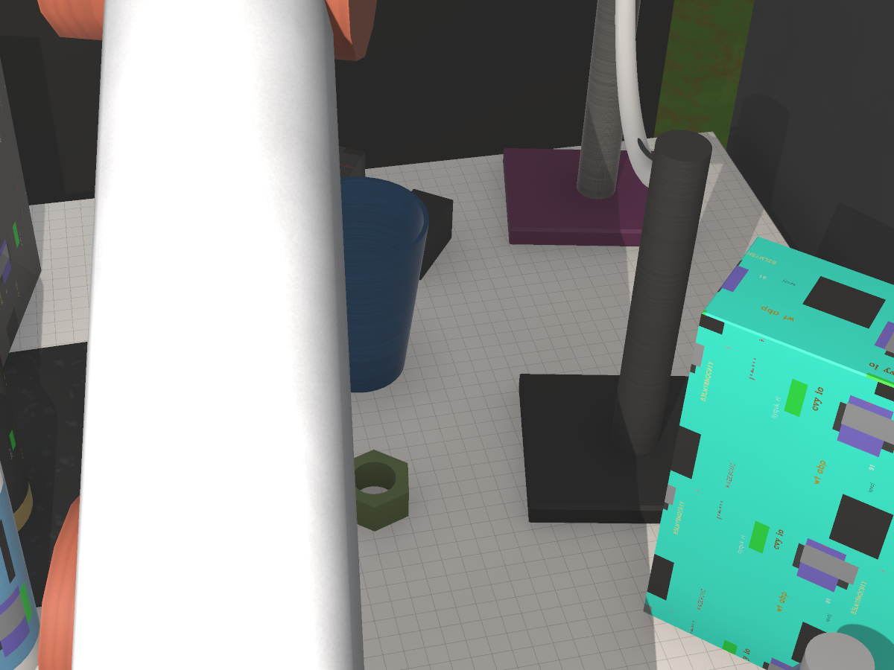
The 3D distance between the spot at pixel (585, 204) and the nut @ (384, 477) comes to twenty-nine centimetres.
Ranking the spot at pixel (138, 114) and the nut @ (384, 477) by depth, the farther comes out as the nut @ (384, 477).
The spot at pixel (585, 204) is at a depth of one hundred three centimetres.
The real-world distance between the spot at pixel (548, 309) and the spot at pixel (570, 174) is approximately fourteen centimetres.
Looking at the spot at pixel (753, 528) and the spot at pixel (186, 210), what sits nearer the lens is the spot at pixel (186, 210).
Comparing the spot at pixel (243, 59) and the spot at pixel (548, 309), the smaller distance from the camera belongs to the spot at pixel (243, 59).
